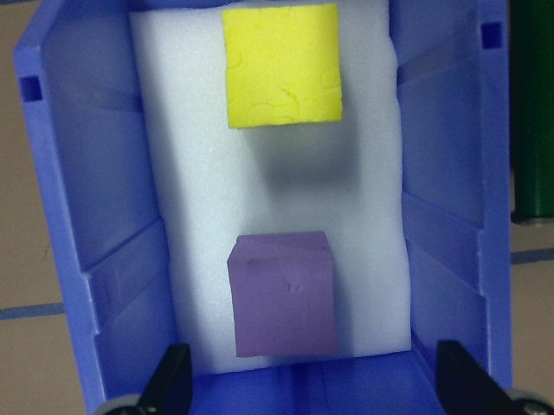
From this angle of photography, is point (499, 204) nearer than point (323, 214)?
Yes

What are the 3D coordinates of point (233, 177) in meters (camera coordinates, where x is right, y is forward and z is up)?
(-0.032, 0.274, 0.021)

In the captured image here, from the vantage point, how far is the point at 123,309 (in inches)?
8.51

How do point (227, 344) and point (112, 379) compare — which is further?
point (227, 344)

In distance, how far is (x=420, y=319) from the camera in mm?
271

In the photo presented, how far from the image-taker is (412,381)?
271mm

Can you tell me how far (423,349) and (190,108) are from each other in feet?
0.743

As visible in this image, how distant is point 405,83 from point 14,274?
0.321 metres

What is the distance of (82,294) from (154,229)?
82 millimetres

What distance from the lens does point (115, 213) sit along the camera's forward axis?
0.716 ft

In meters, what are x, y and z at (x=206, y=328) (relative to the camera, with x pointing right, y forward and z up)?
(-0.054, 0.291, -0.088)

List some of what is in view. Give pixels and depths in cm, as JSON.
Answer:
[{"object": "yellow block", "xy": [281, 63], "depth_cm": 20.6}, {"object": "purple block", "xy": [283, 295], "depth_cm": 22.4}]

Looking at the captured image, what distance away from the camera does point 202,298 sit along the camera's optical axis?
0.288m

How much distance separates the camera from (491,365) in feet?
0.601

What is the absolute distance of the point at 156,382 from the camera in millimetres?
116

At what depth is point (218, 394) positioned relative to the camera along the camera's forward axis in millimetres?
281

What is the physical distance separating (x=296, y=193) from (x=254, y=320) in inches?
3.65

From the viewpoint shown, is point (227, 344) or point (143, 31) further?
point (227, 344)
